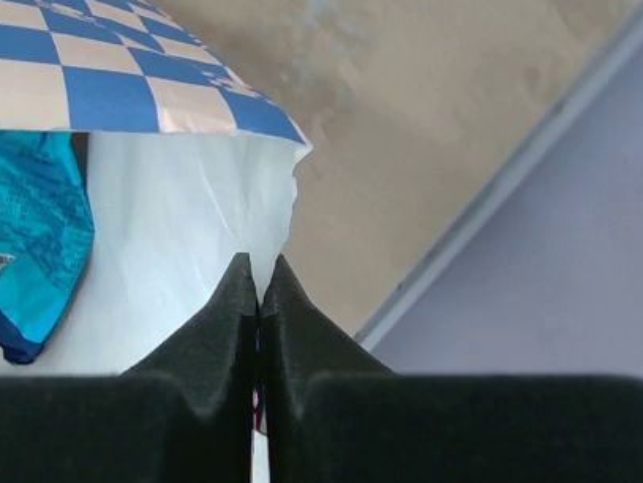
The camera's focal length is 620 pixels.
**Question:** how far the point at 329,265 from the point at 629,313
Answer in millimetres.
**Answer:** It comes to 168 millimetres.

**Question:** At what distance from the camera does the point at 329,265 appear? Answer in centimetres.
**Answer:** Depth: 39.9 centimetres.

